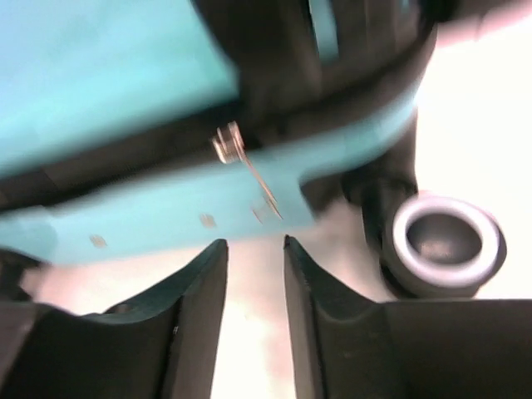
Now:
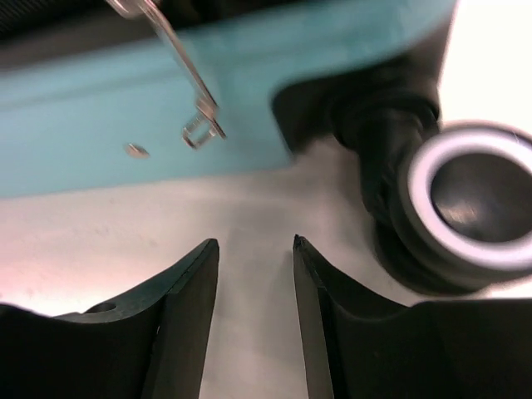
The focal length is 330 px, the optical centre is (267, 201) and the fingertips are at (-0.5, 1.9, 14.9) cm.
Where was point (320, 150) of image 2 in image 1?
[339, 216]
